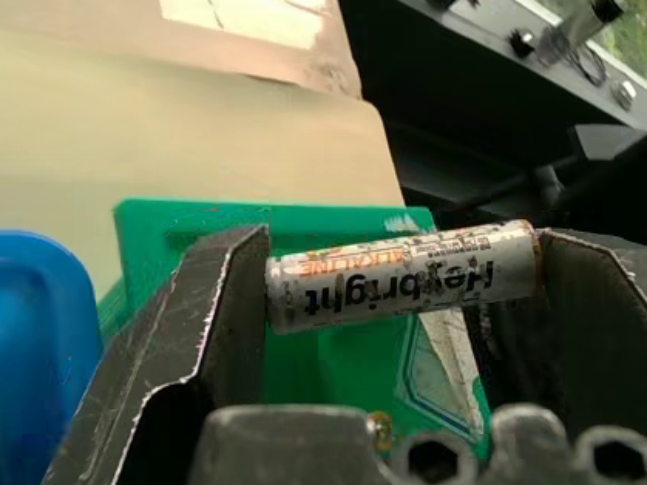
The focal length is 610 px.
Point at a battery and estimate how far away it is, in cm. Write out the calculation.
Location: (402, 274)
Edges: (397, 237), (408, 312)
Size in pixels = sqrt((408 - 397)^2 + (312 - 237)^2) = 76 px
Real size: about 1.4 cm
Distance = focal length * real size / size in pixels = 610 * 1.4 / 76 = 11.2 cm
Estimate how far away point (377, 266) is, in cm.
10.8
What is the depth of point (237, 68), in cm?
32.0
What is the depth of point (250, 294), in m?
0.095
